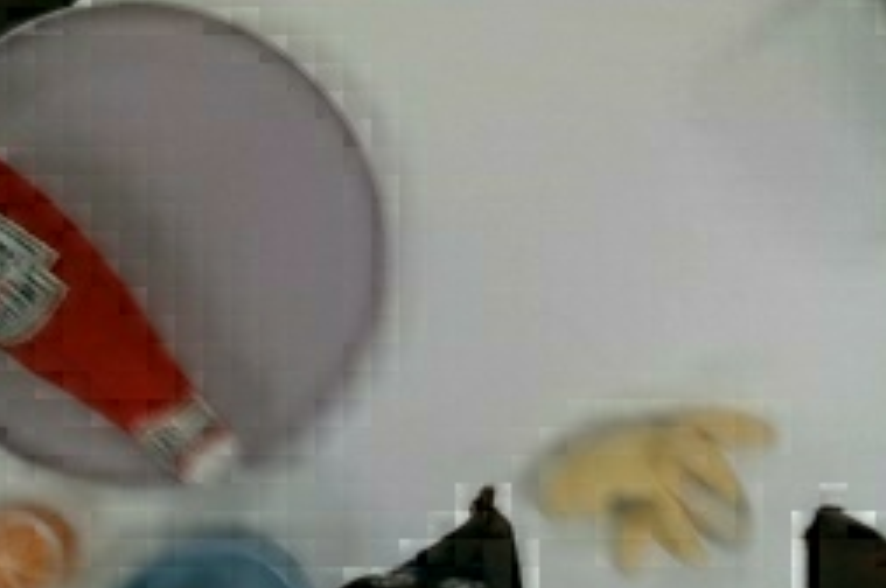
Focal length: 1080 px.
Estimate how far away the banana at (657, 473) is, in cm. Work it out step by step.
True size ~ 8.0 cm
Edge pixels: (644, 420), (680, 563)
Size in pixels = sqrt((680 - 644)**2 + (563 - 420)**2) = 147 px
Depth = focal length * true size / size in pixels = 1080 * 8.0 / 147 = 58.8 cm
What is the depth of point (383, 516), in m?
0.59
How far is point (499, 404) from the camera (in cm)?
59.1
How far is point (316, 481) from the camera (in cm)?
59.8
